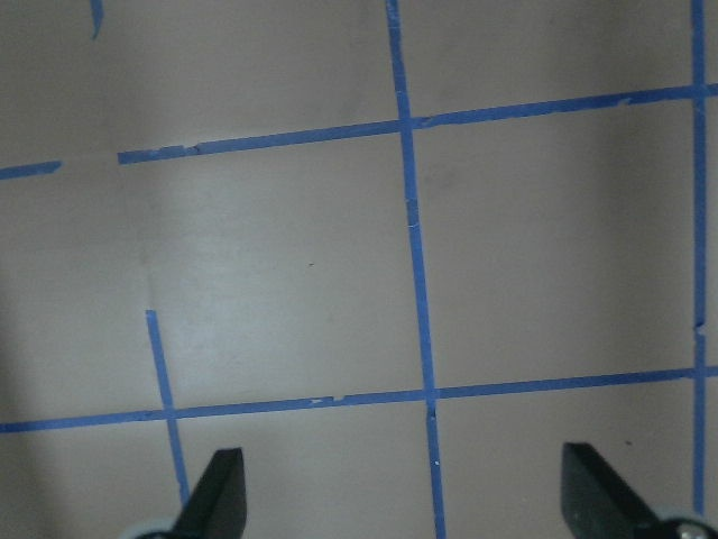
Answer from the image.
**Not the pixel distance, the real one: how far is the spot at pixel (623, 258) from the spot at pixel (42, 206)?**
51.2 centimeters

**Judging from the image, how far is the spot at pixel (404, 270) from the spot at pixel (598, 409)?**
21.7 centimeters

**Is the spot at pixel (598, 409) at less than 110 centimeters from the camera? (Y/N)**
Y

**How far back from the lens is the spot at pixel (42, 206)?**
46.5 centimeters

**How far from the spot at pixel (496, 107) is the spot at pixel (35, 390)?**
49.6 centimeters

